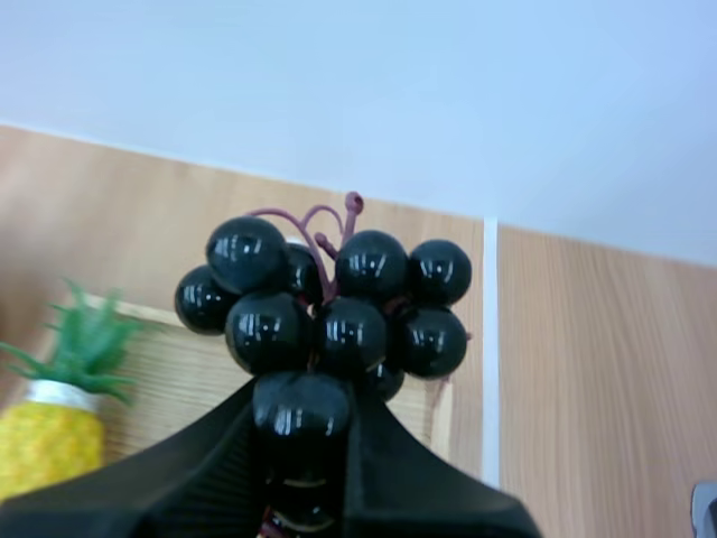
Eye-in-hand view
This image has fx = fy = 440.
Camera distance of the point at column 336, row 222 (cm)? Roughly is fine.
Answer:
Around 36 cm
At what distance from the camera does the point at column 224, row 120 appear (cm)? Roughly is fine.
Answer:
Around 34 cm
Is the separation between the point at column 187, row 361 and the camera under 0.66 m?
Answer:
Yes
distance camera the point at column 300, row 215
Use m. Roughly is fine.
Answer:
Around 0.37 m
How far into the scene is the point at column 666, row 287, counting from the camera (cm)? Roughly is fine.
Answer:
Around 37 cm
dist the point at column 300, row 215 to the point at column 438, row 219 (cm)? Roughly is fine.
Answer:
Around 12 cm
